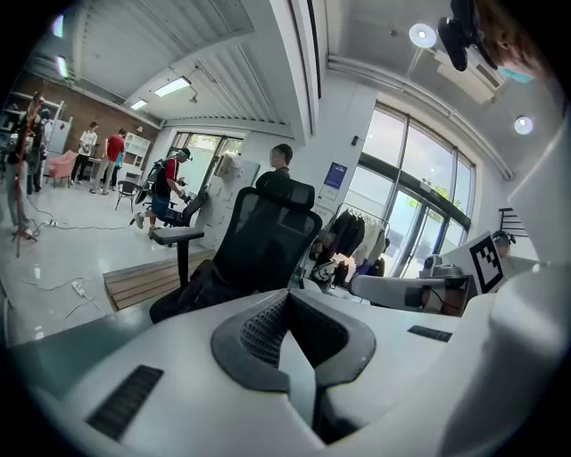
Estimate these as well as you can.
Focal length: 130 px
> Find the distance between the point near column 200, row 288 and the surface at column 384, row 149. Report lengths in centimetres.
About 362 centimetres.
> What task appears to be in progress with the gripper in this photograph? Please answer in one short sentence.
The gripper is facing a black office chair, but the specific task is not clear from this view.
> Determine whether the point near column 200, row 288 or the surface at column 320, row 284 is closer to the camera.
The point near column 200, row 288.
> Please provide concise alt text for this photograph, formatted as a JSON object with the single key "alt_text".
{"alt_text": "Fisheye view from a gripper in a bright indoor space, showing a black mesh-backed chair, several people in the background and large windows."}
> Estimate the distance that separates the surface at column 167, row 218 and the surface at column 411, row 235. Report lengths in centimetres.
About 468 centimetres.
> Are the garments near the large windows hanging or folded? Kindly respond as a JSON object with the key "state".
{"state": "hanging"}
> Relative to the camera, is the surface at column 411, row 235 nearer than the surface at column 167, row 218?
No.
